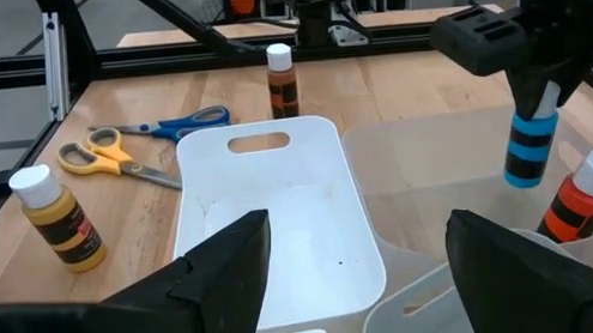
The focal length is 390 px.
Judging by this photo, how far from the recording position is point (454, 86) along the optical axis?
520 mm

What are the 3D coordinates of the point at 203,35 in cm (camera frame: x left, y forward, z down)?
(13.8, 58.0, -19.6)

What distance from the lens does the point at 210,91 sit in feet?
1.830

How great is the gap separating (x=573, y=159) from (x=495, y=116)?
0.125 m

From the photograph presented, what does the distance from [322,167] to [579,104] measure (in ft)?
1.172

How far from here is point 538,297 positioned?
0.213 feet

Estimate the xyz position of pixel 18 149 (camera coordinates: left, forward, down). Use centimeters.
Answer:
(130.7, 188.7, -8.4)

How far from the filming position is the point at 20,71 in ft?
2.027

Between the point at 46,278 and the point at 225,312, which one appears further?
the point at 46,278

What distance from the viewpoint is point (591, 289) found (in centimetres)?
5.9

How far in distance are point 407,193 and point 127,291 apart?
0.340 meters

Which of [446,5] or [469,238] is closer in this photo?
[469,238]

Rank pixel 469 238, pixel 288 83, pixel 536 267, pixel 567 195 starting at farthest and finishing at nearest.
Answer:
1. pixel 288 83
2. pixel 567 195
3. pixel 469 238
4. pixel 536 267

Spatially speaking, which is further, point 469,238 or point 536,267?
point 469,238

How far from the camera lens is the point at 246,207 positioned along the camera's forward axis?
0.380 meters

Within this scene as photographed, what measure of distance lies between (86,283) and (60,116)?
0.959 feet

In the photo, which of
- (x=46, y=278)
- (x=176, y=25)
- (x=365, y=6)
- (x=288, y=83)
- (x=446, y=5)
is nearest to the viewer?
(x=46, y=278)

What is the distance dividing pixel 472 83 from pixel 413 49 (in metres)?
0.123

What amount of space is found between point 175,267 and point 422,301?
20.2cm

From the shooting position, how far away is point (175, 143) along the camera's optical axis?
1.547 ft

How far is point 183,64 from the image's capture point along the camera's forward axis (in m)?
0.604

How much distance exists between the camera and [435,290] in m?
0.239

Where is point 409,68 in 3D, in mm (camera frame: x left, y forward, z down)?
(-170, 567, -147)
